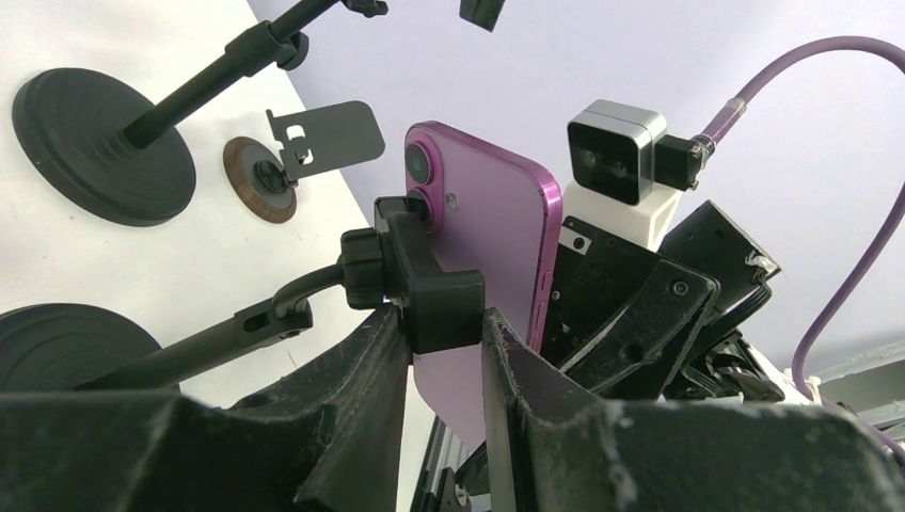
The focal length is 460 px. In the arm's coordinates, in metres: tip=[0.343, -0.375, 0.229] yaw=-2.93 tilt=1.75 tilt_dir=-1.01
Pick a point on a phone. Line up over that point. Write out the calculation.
Phone: pixel (488, 191)
Where the gripper would land: (444, 312)
Gap right in the picture ≈ -0.025 m, after correcting for the viewing angle (in raw pixels, the point is right of the landing spot)
Gap up in the picture ≈ 0.015 m
Picture right, in the arm's axes = (cos(yaw), sin(yaw)) = (cos(-2.93), sin(-2.93)) = (-0.978, -0.210)
Picture up, in the arm's axes = (-sin(yaw), cos(yaw)) = (0.210, -0.978)
Move = gap right × picture right + gap up × picture up = -0.025 × (-0.978, -0.210) + 0.015 × (0.210, -0.978) = (0.028, -0.009) m
Goal = tip + move = (0.343, -0.375) + (0.028, -0.009) = (0.371, -0.384) m
Length of the move = √(0.028² + (-0.009)²) = 0.029 m
Lined up to begin with (within 0.02 m)? 0.029 ≥ 0.02, so no
